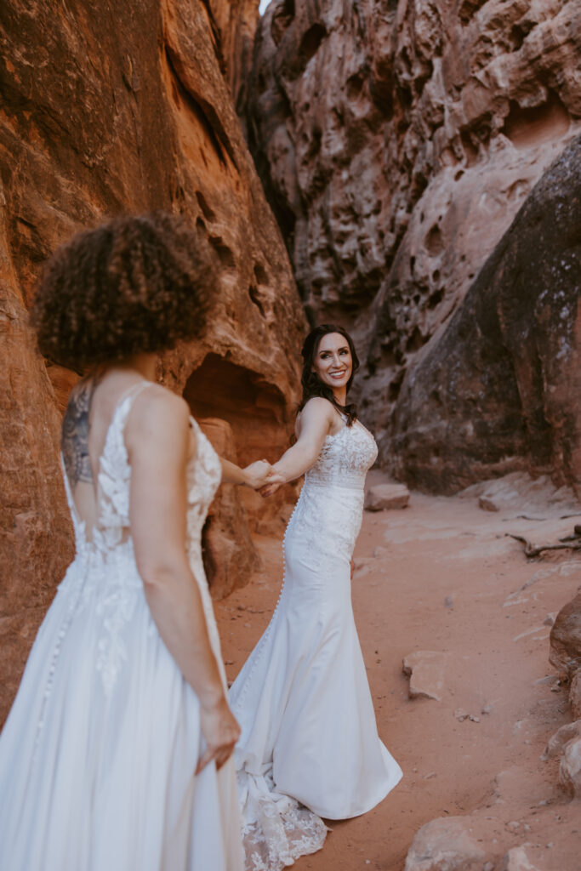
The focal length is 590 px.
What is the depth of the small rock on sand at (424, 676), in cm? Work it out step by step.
Edges: (424, 650), (424, 698)
True size ≈ 29.0 cm
Apparent size = 698 - 650 = 48 px
Distance = focal length × true size / apparent size = 590 × 29.0 / 48 = 356.5 cm
